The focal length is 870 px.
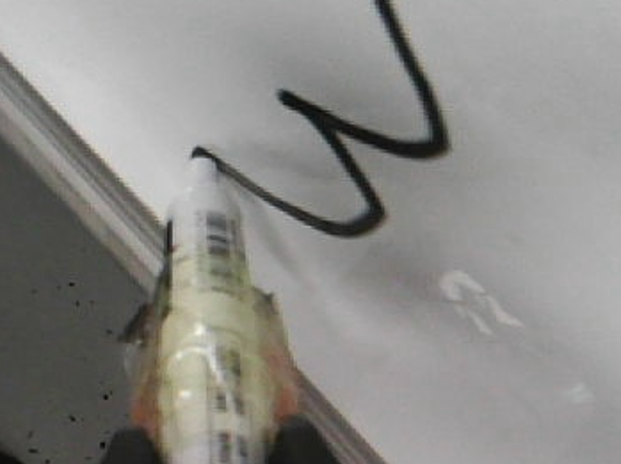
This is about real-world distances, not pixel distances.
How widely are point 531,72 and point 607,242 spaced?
0.090 ft

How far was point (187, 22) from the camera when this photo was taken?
0.536 feet

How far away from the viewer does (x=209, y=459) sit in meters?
0.10

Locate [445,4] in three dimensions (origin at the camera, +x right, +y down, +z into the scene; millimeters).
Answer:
(19, -33, 131)

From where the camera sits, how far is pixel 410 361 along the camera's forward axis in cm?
16.9

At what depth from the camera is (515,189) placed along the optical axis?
0.453 ft

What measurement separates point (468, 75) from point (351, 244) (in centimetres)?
4.3

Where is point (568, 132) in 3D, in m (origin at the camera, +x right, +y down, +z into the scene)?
(0.036, -0.014, 0.129)

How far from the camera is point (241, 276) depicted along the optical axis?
13.9cm

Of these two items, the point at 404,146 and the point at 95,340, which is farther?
the point at 95,340

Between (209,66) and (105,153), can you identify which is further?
(105,153)

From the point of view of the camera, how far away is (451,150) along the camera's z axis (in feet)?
0.47

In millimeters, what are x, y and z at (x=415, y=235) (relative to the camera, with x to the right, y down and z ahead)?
(18, 1, 154)

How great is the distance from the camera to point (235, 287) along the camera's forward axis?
13.5 centimetres

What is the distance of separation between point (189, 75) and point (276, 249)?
3.9 centimetres

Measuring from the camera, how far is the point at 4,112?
0.21 meters

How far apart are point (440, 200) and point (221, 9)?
52mm

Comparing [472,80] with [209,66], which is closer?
[472,80]

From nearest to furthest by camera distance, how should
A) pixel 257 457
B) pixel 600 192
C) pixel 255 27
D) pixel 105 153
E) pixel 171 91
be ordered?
pixel 257 457
pixel 600 192
pixel 255 27
pixel 171 91
pixel 105 153

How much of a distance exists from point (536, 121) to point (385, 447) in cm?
8.4

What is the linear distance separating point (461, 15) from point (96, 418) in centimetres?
95.8

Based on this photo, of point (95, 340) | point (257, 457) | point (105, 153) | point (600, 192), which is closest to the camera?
point (257, 457)

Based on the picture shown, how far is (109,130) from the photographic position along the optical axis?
0.19 metres
